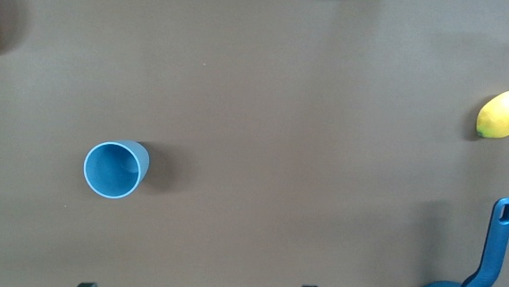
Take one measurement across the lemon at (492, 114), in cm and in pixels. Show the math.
True span ~ 5.7 cm
Edges: (492, 99), (492, 137)
Span in the image = 137 - 99 = 38 px
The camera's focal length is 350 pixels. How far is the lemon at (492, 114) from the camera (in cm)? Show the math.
Distance from the camera = focal length * true span / span in the image = 350 * 5.7 / 38 = 52.5 cm
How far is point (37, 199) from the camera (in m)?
0.592
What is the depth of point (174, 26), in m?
0.535
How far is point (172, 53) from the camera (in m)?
0.543
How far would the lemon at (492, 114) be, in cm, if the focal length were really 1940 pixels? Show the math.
Distance from the camera = focal length * true span / span in the image = 1940 * 5.7 / 38 = 291.0 cm
